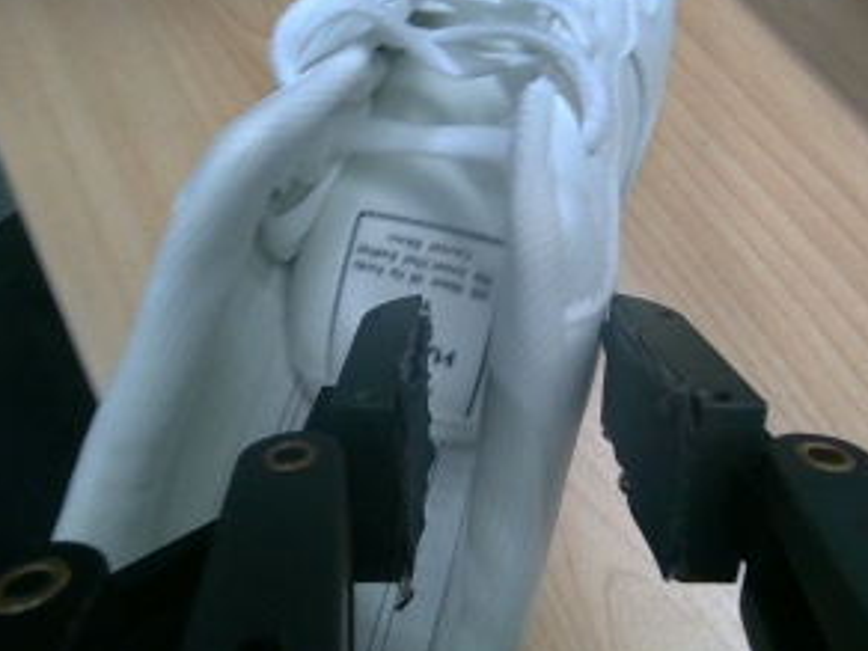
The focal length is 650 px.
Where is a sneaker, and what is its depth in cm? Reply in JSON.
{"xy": [423, 173], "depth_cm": 13.7}
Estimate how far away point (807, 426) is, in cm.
18.3
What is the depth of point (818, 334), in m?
0.19
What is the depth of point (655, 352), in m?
0.08
